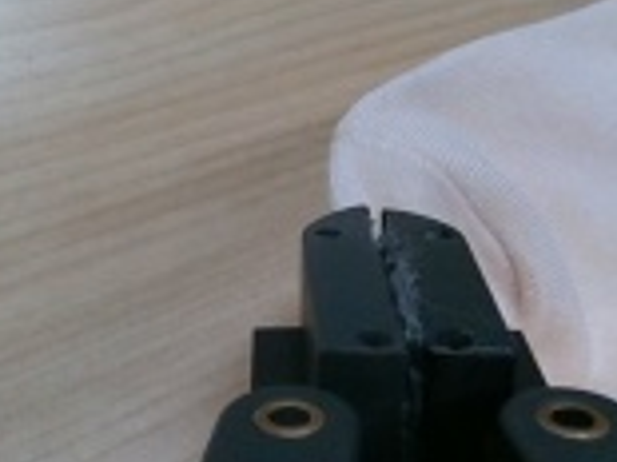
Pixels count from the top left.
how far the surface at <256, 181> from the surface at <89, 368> 53 millimetres.
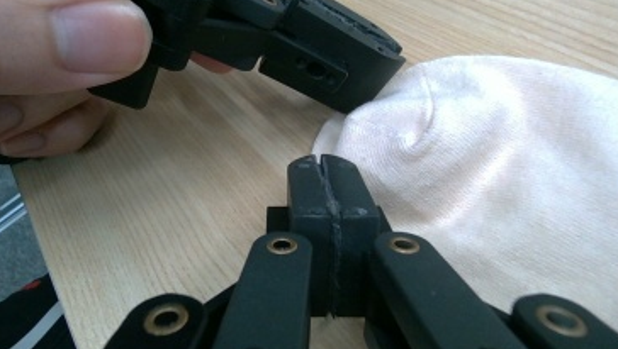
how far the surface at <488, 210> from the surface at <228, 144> 85 millimetres.
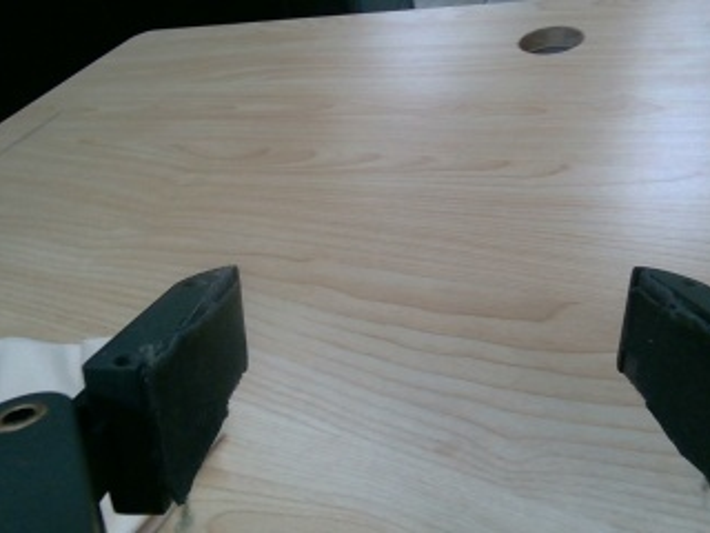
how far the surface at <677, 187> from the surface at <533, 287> 96 millimetres.
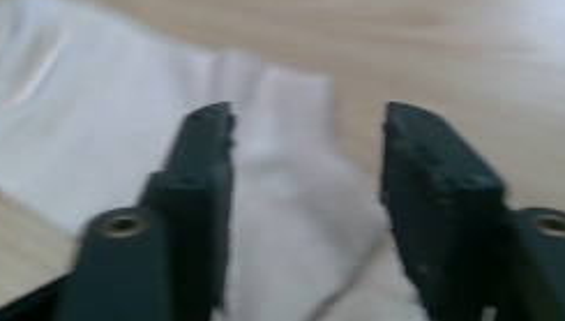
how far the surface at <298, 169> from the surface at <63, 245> 79 millimetres.
